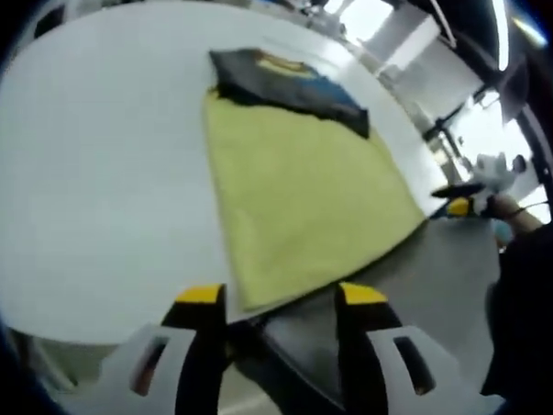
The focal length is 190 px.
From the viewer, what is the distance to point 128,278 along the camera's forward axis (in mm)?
104

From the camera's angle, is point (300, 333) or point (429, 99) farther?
point (429, 99)

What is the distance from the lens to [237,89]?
22.0 cm

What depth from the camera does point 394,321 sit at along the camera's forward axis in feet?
0.207

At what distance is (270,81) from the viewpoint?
0.903 ft

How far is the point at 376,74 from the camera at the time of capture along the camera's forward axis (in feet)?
9.245

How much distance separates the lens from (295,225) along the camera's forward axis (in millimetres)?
184

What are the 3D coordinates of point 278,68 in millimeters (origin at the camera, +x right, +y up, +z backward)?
(3, 277, -318)

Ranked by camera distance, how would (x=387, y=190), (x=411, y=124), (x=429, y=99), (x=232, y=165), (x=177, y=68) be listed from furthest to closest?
(x=429, y=99), (x=411, y=124), (x=387, y=190), (x=177, y=68), (x=232, y=165)

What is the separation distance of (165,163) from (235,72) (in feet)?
0.626

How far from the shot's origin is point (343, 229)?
0.209 m

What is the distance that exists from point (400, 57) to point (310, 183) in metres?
4.667

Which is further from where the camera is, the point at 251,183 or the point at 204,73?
the point at 204,73

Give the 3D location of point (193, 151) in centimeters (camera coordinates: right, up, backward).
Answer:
(-7.9, 5.3, -17.0)

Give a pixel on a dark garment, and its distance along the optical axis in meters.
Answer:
[290, 85], 0.295 meters

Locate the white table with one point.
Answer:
[97,173]

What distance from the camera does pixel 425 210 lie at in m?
0.345

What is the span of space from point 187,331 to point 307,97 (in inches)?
13.73

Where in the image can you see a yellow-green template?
(308, 200)

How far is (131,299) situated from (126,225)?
0.057 meters
